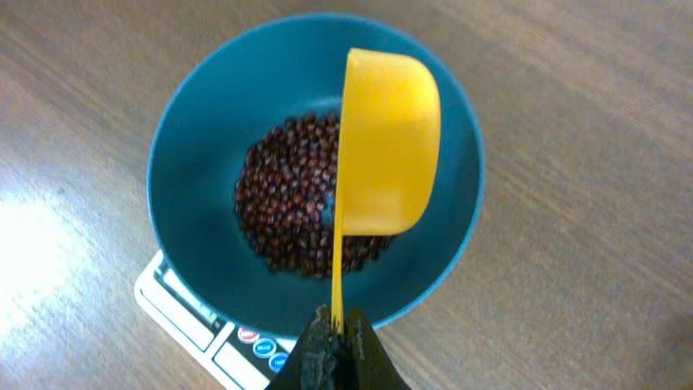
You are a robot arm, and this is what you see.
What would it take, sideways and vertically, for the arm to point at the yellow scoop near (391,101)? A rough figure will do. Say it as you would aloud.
right two centimetres, then up five centimetres

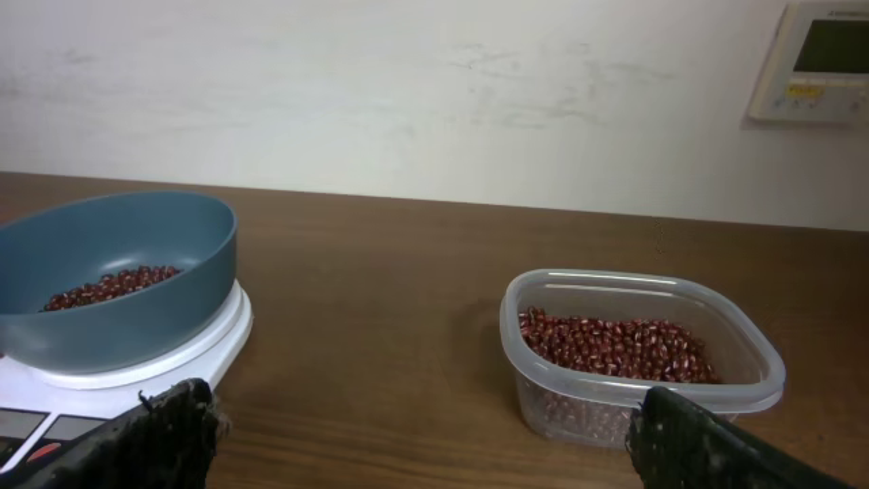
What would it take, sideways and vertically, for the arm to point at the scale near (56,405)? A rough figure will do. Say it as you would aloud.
left twenty-four centimetres, then down fourteen centimetres

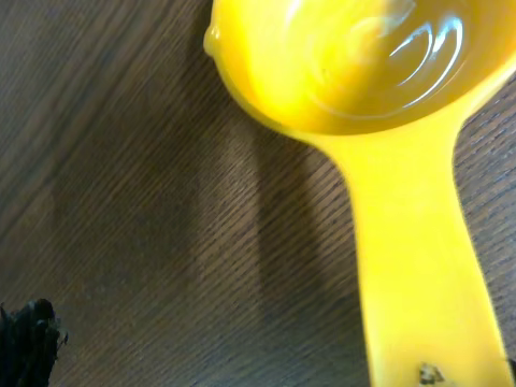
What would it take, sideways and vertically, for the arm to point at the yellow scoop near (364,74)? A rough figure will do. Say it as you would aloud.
right four centimetres, then up six centimetres

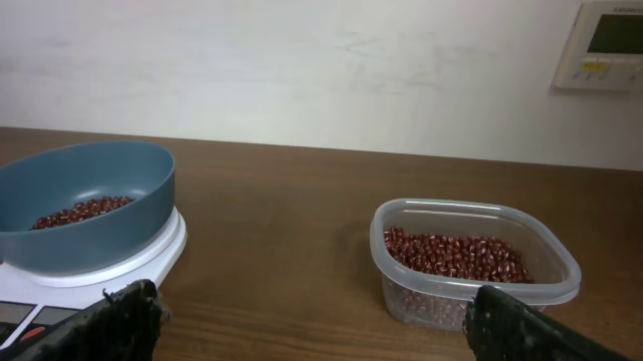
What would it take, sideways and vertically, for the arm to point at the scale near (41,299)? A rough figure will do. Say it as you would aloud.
left twenty-four centimetres, then down fourteen centimetres

